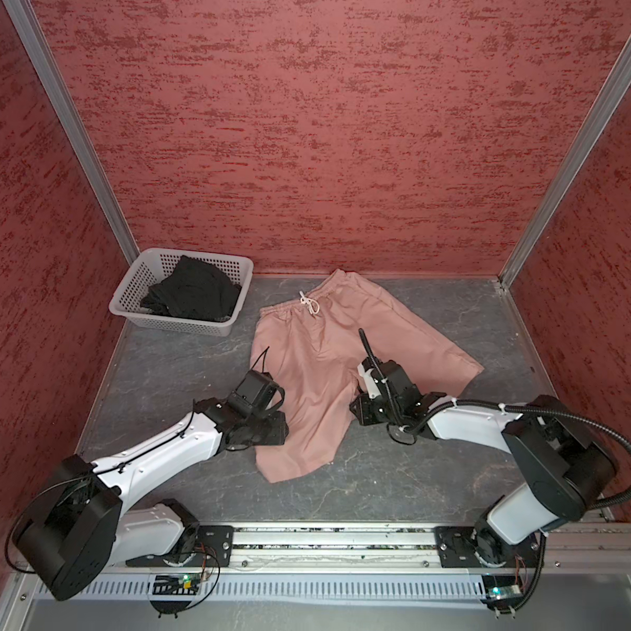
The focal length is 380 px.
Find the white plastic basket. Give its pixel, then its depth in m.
(129, 298), 1.081 m
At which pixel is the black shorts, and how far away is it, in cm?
(183, 292), 108.0 cm
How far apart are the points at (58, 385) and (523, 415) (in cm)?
92.4
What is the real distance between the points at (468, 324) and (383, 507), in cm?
58.4
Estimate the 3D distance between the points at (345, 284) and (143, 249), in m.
0.629
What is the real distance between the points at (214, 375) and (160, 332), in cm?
22.0
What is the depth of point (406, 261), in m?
1.220
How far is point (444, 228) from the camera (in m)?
1.118
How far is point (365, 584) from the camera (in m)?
0.719
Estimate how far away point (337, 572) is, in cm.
73.5
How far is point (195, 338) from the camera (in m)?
1.077
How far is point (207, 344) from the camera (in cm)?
106.1
